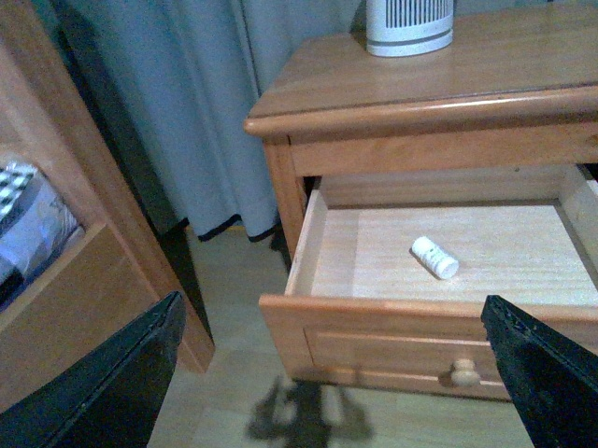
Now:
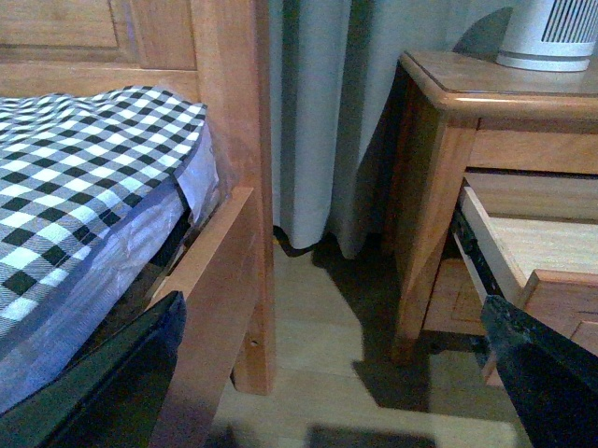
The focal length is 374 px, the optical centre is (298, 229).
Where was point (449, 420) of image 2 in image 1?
hidden
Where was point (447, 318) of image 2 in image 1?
hidden
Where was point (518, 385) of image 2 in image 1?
on the gripper
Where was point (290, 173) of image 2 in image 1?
hidden
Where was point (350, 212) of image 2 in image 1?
hidden
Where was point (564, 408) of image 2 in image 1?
on the gripper
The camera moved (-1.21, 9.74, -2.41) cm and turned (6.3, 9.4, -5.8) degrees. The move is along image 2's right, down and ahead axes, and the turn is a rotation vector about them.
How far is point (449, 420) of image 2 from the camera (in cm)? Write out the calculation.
Match in image 1: hidden, so can't triangulate
Depth ~ 59.1 cm
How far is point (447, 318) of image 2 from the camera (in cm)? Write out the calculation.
Match in image 1: hidden, so can't triangulate
Depth ~ 59.8 cm
